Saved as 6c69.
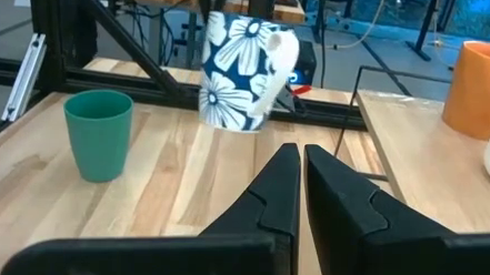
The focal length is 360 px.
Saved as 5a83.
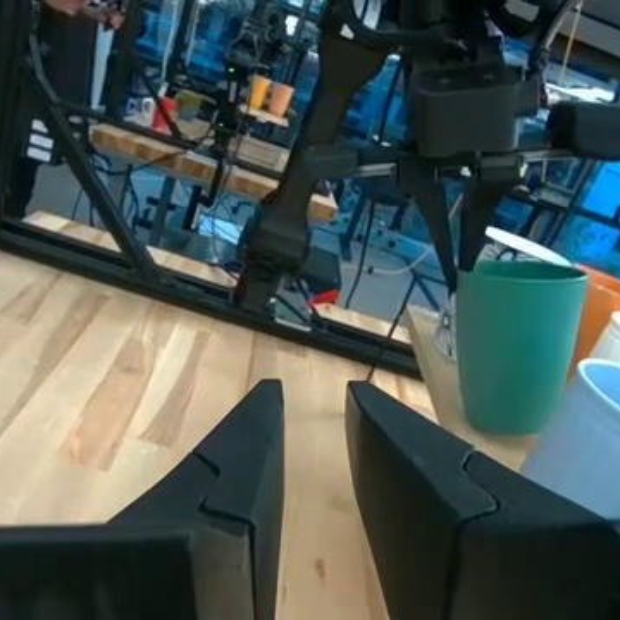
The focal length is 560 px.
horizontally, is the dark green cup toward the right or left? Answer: right
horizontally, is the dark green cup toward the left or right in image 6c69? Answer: left
